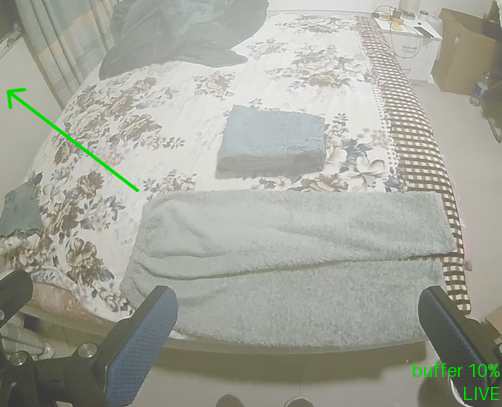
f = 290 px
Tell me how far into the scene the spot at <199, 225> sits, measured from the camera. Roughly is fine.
That's 71 centimeters.
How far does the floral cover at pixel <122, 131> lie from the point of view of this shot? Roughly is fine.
Approximately 112 centimeters.
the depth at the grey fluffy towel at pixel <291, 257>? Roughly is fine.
61 centimeters.
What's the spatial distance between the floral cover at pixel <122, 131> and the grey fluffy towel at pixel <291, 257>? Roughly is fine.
Somewhere around 92 centimeters.
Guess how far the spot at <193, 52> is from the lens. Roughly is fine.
Approximately 136 centimeters.
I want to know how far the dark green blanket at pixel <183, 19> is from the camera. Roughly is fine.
126 centimeters or so.
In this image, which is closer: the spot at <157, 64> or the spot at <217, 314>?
Going with the spot at <217, 314>.
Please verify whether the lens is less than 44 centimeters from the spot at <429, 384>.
no
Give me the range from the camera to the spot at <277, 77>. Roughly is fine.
Looks like 112 centimeters.
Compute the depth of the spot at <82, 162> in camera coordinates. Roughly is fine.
Looks like 106 centimeters.
